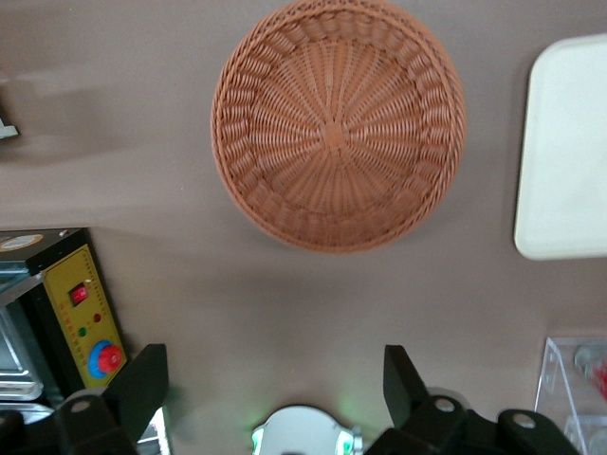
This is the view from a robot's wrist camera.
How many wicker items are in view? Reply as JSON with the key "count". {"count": 1}
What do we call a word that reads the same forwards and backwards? It is called a palindrome.
Where along the depth axis is the yellow-panelled machine at (85,313), counting from the camera in mm? Leave out the unit. 558
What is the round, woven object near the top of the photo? A wicker basket
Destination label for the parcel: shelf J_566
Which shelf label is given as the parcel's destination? J_566
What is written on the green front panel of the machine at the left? The panel is yellow, not green
